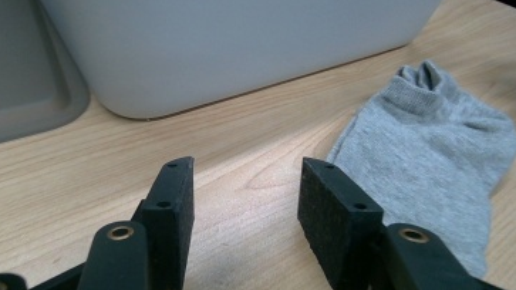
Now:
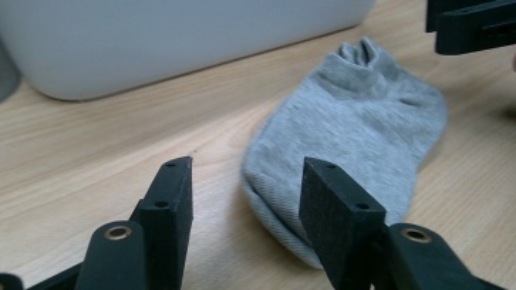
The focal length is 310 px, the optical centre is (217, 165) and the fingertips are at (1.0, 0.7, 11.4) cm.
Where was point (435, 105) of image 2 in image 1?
[504, 130]
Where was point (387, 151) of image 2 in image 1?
[457, 177]
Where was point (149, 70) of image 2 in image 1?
[213, 89]
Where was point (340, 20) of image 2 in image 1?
[391, 40]
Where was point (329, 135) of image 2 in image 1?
[397, 160]
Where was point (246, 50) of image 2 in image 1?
[302, 69]
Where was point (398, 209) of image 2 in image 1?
[480, 240]
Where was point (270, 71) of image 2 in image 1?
[326, 91]
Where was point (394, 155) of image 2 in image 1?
[465, 182]
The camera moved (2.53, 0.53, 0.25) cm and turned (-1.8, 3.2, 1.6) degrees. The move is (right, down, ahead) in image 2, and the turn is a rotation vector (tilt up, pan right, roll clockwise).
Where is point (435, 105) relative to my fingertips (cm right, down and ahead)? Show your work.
Same point in image 1: (504, 130)
Lens distortion: small
Corrected for the turn = (504, 130) rotated by (1.8, -3.2, -1.6) degrees = (473, 115)
Shift in x = 473 - 435 = 38 px
Pixels from centre = 473 - 217 = 256 px
Depth = (focal length × move right - pixels from centre × move ahead) / shift = (310 × 2.53 - 256 × 0.25) / 38 = (784.3 - 64) / 38 = 720.3 / 38 = 19.0 cm
Right of the camera ≈ 13.6 cm
Down from the camera ≈ -3.7 cm
Offset = (right, down, depth) - fingertips = (13.6, -3.7, 19.0) - (1.0, 0.7, 11.4) = (12.6, -4.4, 7.6) cm
Would the fingertips close on that exact spot? no
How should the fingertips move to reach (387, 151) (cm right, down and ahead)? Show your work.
Same point in image 1: (457, 177)
Lens distortion: small
Corrected for the turn = (457, 177) rotated by (1.8, -3.2, -1.6) degrees = (430, 161)
Shift in x = 430 - 387 = 43 px
Pixels from centre = 430 - 217 = 213 px
Depth = (focal length × move right - pixels from centre × move ahead) / shift = (310 × 2.53 - 213 × 0.25) / 43 = (784.3 - 53.25) / 43 = 731.05 / 43 = 17.0 cm
Right of the camera = (x - centre x) × depth / focal length = (387 - 217) × 17.0 / 310 = 9.3 cm
Down from the camera = (y - centre y) × depth / focal length = (151 - 165) × 17.0 / 310 = -0.8 cm
Offset = (right, down, depth) - fingertips = (9.3, -0.8, 17.0) - (1.0, 0.7, 11.4) = (8.3, -1.5, 5.6) cm
Would the fingertips close on that exact spot? no
